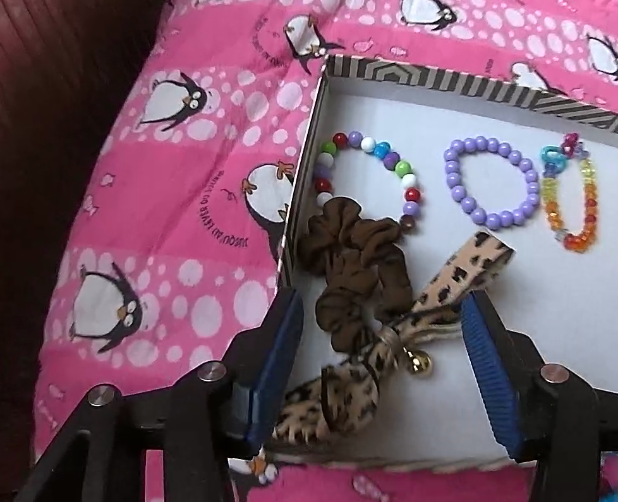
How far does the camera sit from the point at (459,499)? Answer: I'd say 16.4 centimeters.
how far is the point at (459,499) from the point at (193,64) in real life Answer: They're about 32.4 centimeters apart.
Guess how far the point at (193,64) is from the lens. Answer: Maybe 25.4 centimeters.
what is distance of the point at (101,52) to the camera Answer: It's 37.6 centimeters away.
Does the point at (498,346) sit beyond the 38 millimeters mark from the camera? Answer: Yes
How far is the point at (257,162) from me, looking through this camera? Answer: Depth: 23.1 centimeters.
